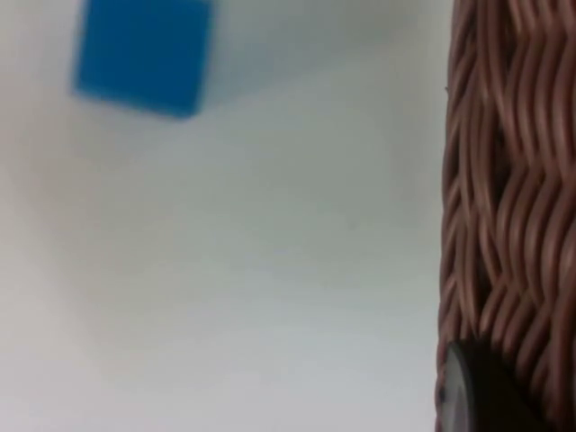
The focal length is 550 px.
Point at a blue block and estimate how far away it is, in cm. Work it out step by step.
Position in the image: (144, 53)
Opposite edges: (79, 42), (204, 60)
Span in pixels = √((204 - 79)² + (60 - 42)²) = 126 px
True span ≈ 5.7 cm
Depth = focal length · true span / span in pixels = 550 · 5.7 / 126 = 24.9 cm
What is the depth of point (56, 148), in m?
0.26
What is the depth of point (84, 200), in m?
0.27
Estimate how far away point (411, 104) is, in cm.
31.8
